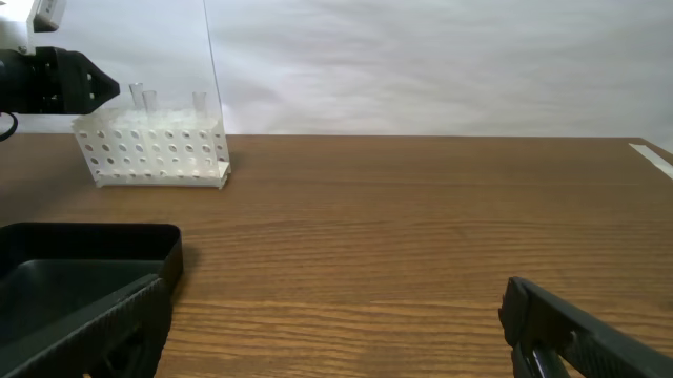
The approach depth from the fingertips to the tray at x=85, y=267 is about 7.5 inches.
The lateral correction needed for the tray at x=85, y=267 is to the left.
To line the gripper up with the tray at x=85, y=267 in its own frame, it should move 10.1 inches to the left and 6.2 inches down.
